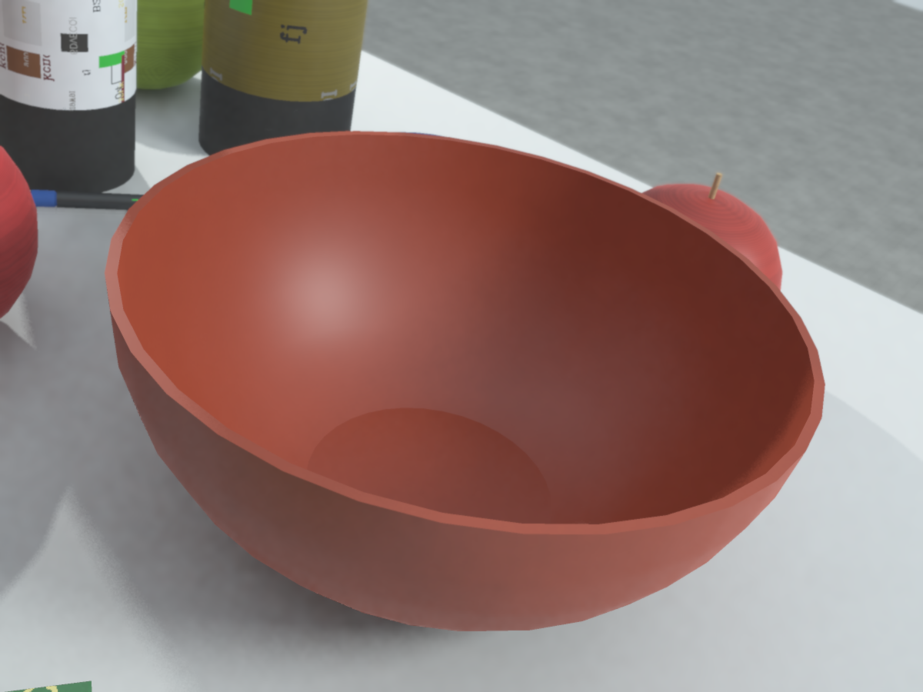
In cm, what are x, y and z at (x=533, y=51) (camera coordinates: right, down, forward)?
(19.8, -80.9, 285.7)

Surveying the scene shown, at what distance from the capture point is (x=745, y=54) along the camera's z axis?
3226mm

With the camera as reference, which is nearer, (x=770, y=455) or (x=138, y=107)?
(x=770, y=455)

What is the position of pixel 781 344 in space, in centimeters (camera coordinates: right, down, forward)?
(9.6, -0.1, 31.4)

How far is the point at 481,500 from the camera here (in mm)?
336

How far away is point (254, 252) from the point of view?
352 millimetres

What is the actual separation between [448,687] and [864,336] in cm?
29.6

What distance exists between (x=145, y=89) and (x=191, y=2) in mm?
60

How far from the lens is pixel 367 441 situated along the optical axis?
350 millimetres

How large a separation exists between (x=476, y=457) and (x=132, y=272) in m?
0.130

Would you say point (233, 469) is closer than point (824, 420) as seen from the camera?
Yes

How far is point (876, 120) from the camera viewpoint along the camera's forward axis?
114.87 inches

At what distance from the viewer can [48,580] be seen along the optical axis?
0.929 feet

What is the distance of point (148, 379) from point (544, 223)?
0.186 m

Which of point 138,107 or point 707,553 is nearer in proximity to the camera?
point 707,553

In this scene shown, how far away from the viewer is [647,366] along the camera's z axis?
14.25 inches

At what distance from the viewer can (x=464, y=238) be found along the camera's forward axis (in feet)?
1.269

